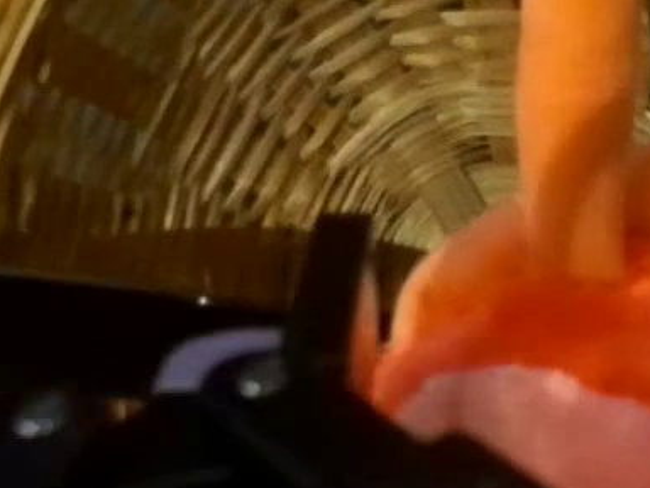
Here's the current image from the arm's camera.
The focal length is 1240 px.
The distance between the lens and the spot at pixel (x=180, y=55) is 202 millimeters.
The distance between the camera and the spot at pixel (x=246, y=94) comes out to 215 millimeters.
Looking at the spot at pixel (x=425, y=473) and the spot at pixel (x=622, y=0), what sits nearer the lens is the spot at pixel (x=425, y=473).
The estimated depth of the spot at pixel (x=493, y=299) from the camera is 178 millimeters.
The spot at pixel (x=425, y=33) appears at a camera distance of 216 millimeters.
From the viewpoint of this photo, the spot at pixel (x=159, y=68) is 201 millimeters away.
